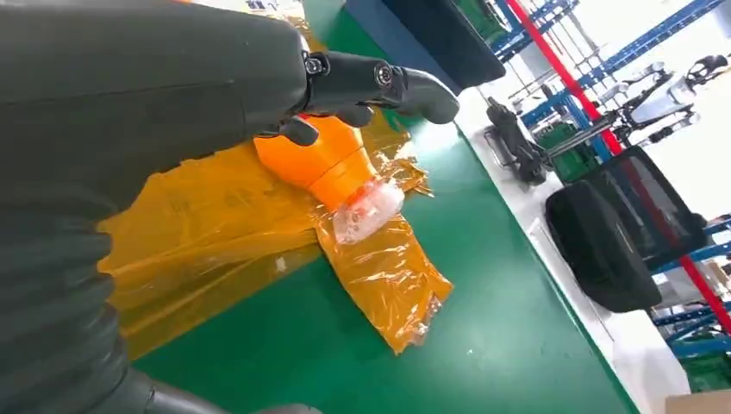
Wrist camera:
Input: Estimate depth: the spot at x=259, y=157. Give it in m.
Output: 0.285 m
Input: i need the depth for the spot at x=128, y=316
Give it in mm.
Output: 183 mm
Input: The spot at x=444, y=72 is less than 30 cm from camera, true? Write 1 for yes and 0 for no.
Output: 0
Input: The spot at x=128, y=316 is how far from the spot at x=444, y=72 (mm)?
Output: 555 mm
